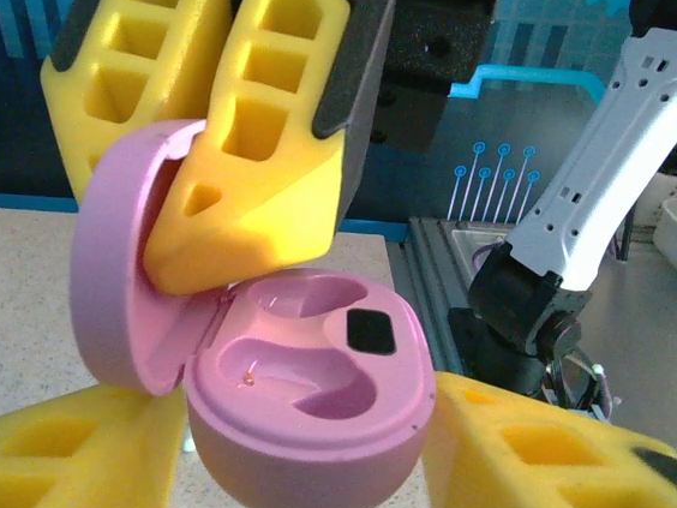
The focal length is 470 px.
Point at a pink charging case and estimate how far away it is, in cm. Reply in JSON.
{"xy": [301, 366], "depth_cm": 7.3}
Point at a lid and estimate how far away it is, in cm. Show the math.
Pixel: (137, 333)
Opposite edges: (128, 135), (158, 394)
Size in pixels = √((158 - 128)² + (394 - 135)²) = 261 px
Physical size ≈ 3.8 cm
Distance from the camera = focal length × physical size / size in pixels = 470 × 3.8 / 261 = 6.8 cm
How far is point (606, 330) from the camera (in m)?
0.556
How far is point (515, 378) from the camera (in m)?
0.429
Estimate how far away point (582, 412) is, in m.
0.445
